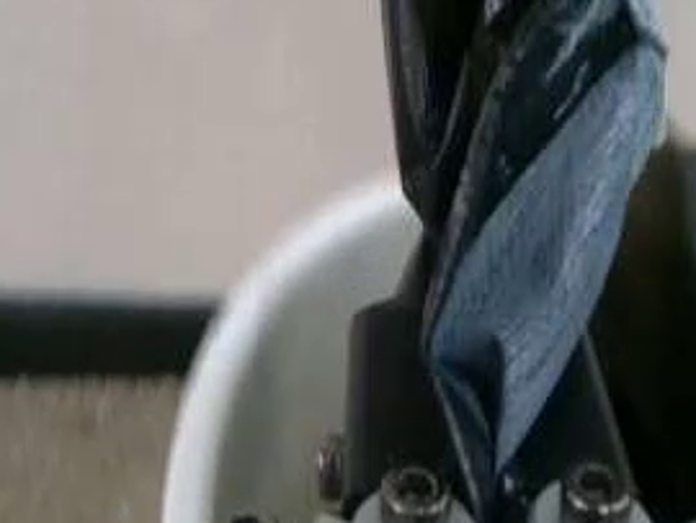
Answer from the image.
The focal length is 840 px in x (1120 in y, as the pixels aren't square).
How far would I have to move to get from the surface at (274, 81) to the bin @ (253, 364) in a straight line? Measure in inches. Around 11.7 in, point to point.
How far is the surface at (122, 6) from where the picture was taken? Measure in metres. Depth: 0.465 m.
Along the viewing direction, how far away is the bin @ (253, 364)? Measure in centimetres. Approximately 22.6 cm.
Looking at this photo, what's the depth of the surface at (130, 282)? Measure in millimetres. 549 mm or so.
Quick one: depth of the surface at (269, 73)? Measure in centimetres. About 50.1 cm.
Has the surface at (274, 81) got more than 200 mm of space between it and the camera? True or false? true
